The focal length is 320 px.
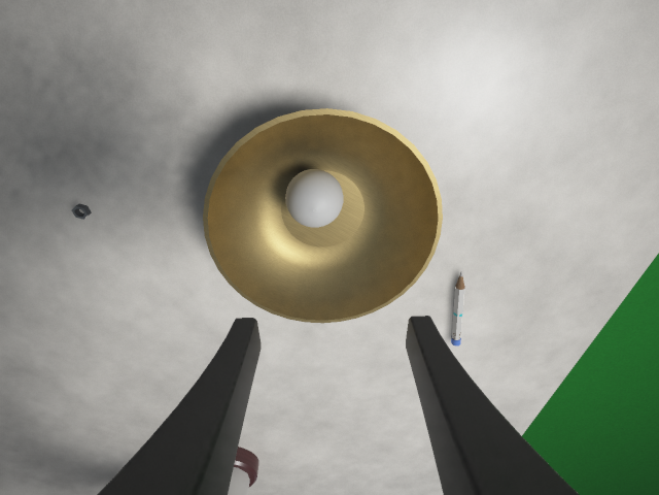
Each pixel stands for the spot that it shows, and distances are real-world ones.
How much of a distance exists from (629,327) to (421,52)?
1.656 metres

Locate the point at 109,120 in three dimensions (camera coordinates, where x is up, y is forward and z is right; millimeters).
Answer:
(84, 209, -146)

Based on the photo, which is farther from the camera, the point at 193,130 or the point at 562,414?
the point at 562,414

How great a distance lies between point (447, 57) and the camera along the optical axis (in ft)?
0.656

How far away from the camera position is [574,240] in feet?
0.906

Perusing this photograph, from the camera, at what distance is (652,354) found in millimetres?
1382

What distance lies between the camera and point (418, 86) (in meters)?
0.208

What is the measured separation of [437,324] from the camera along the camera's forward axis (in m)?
0.321

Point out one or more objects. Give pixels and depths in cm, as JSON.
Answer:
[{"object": "bowl", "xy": [338, 253], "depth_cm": 26.6}, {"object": "ball", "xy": [314, 198], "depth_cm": 19.9}, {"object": "pencil", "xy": [458, 311], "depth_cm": 30.1}, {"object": "nut", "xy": [83, 209], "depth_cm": 23.5}]

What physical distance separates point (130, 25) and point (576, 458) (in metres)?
2.639

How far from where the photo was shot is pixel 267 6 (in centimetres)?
18.3

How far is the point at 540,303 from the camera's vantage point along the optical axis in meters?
0.313

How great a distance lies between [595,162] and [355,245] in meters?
0.193

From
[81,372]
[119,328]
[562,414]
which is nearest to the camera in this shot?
[119,328]

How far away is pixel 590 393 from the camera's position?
151.1 cm

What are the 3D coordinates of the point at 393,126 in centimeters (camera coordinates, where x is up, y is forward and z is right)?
(8.4, 22.0, 4.5)

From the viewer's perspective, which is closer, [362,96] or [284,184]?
[362,96]

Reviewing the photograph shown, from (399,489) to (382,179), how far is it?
0.520 metres
